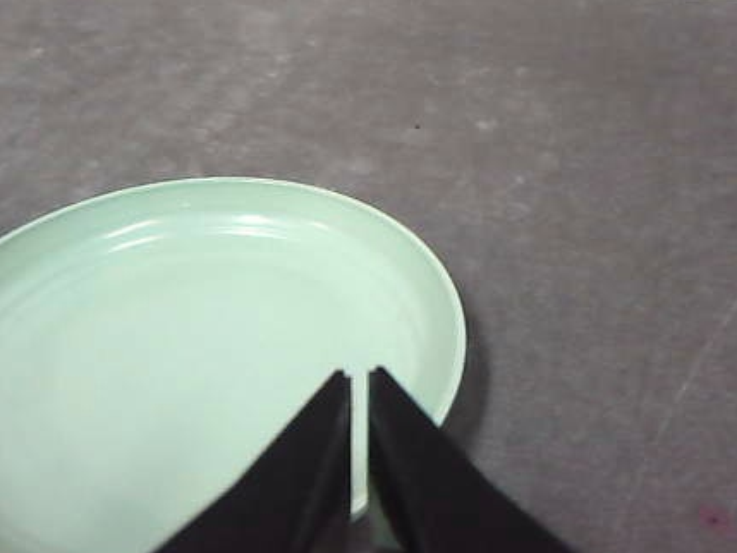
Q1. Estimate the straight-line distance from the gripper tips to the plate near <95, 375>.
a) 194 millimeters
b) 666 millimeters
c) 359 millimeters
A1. a

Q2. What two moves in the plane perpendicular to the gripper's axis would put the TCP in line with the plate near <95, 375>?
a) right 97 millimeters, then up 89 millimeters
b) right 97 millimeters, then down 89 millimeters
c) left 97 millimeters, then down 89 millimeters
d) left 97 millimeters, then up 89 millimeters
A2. c

